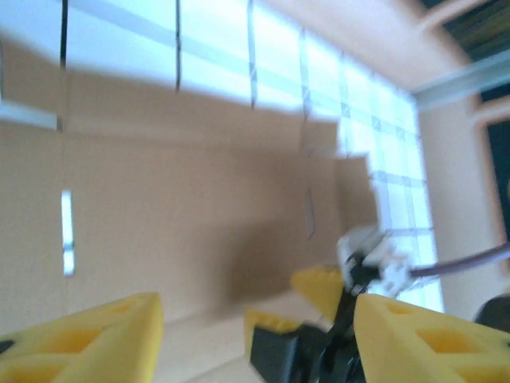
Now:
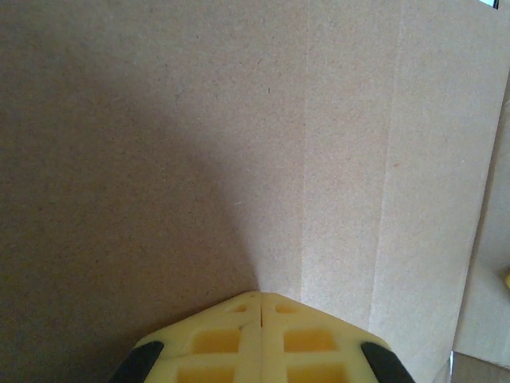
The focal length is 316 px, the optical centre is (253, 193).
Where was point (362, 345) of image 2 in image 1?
on the gripper
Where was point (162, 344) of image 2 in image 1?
on the gripper
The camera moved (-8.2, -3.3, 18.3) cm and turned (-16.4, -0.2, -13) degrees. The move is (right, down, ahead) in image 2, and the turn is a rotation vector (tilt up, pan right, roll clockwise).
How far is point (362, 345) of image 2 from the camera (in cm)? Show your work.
Same point in image 1: it moves with the camera, so can't triangulate
Depth ~ 6.3 cm
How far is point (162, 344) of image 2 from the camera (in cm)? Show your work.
Same point in image 1: it moves with the camera, so can't triangulate
Depth ~ 6.4 cm
